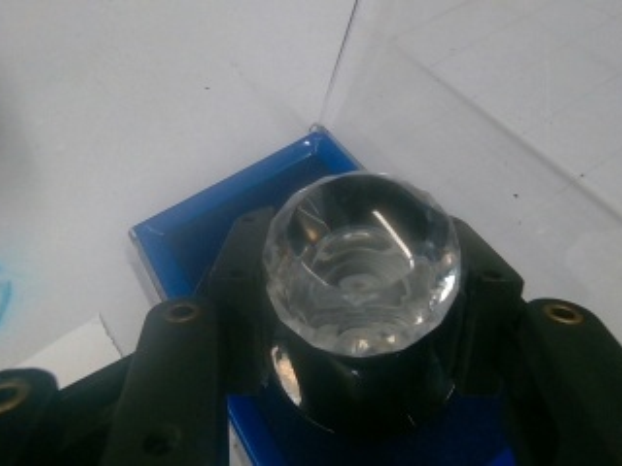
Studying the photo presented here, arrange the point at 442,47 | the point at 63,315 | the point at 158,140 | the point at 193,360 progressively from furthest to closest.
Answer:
the point at 442,47 > the point at 158,140 > the point at 63,315 > the point at 193,360

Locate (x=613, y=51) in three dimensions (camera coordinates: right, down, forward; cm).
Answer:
(15.4, -9.2, 21.2)

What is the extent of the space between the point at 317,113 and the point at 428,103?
0.174 feet

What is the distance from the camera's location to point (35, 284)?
0.16m

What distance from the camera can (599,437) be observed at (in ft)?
0.15

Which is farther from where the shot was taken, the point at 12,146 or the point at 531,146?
the point at 12,146

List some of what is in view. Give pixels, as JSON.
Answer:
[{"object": "stamp", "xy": [360, 278]}]

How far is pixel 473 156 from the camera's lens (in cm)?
18.2

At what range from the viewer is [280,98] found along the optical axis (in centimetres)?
21.0

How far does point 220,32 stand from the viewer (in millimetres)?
244

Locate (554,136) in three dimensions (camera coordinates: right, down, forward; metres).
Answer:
(0.107, -0.042, 0.185)

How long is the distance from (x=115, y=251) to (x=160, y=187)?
0.03m

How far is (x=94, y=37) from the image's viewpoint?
0.25m

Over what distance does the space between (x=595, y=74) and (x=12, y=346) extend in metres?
0.28

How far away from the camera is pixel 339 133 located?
195 mm

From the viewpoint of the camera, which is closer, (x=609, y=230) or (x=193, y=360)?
(x=193, y=360)

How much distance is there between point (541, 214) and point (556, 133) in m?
0.05

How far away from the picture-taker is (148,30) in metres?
0.25
